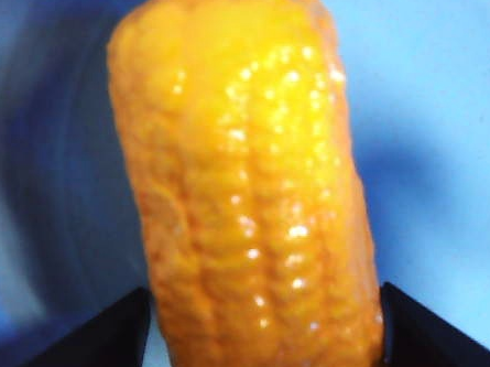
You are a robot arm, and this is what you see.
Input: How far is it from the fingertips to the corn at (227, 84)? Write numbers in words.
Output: six centimetres
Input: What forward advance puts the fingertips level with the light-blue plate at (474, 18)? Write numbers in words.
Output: three centimetres
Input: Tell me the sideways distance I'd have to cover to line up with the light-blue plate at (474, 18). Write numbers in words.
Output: right by five centimetres
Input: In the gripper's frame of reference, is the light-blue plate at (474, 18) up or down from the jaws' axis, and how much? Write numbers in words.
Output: up by six centimetres
